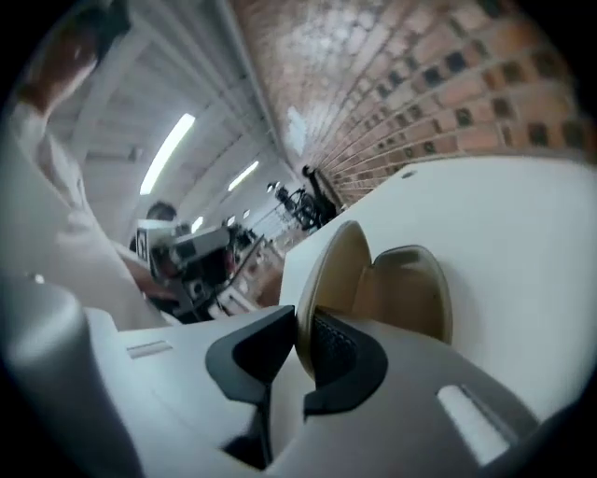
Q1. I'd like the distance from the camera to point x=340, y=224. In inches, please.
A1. 17.2

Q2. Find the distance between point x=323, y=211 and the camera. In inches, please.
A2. 77.4

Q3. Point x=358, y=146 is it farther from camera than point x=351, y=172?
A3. nope

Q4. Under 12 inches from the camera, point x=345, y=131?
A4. nope

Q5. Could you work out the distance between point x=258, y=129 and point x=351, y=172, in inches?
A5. 114.6

